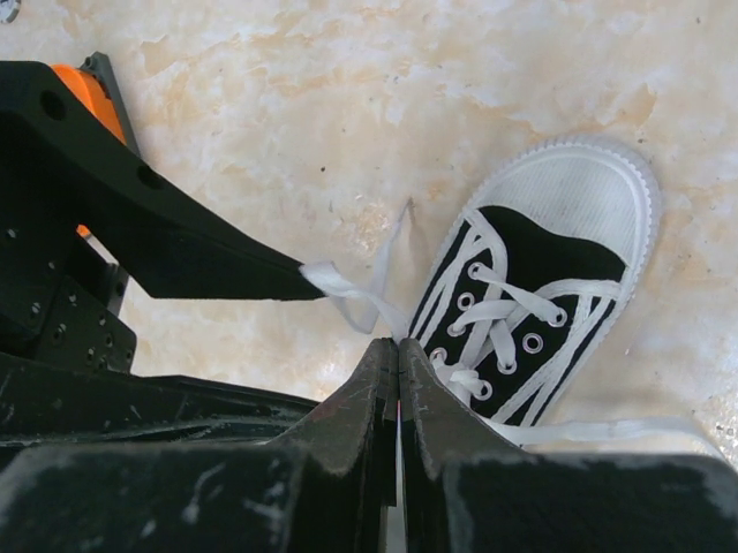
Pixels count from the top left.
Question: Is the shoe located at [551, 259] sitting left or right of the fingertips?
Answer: That's right.

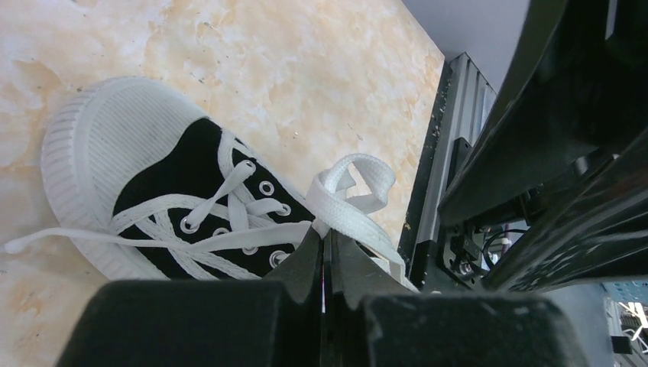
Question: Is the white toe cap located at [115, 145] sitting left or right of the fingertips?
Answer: That's left.

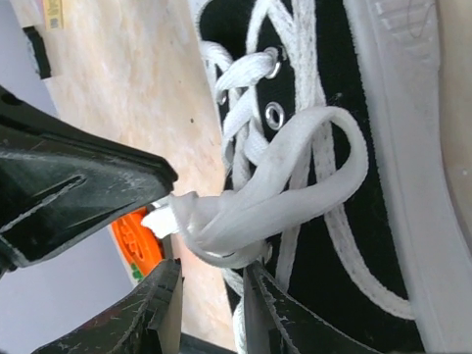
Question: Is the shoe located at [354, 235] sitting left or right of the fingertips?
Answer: That's right.

